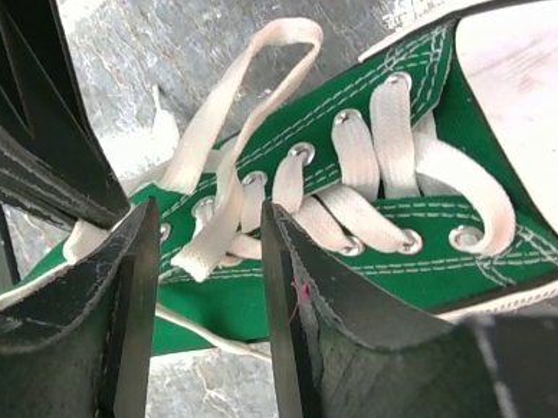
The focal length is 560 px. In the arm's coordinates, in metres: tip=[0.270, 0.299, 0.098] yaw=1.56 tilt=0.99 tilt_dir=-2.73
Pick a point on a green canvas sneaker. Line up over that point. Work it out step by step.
Green canvas sneaker: pixel (489, 163)
Where the gripper would land: (236, 211)
Error right in the image ≈ 0.063 m
Error up in the image ≈ 0.015 m
Image right, in the arm's axes = (cos(yaw), sin(yaw)) = (cos(1.56), sin(1.56)) = (0.011, 1.000)
Image up, in the arm's axes = (-sin(yaw), cos(yaw)) = (-1.000, 0.011)
Move = error right × image right + error up × image up = 0.063 × (0.011, 1.000) + 0.015 × (-1.000, 0.011) = (-0.014, 0.063) m
New position = tip + move = (0.270, 0.299) + (-0.014, 0.063) = (0.256, 0.362) m
Length of the move = √((-0.014)² + 0.063²) = 0.065 m
Already lined up (within 0.02 m)? 0.065 ≥ 0.02, so no
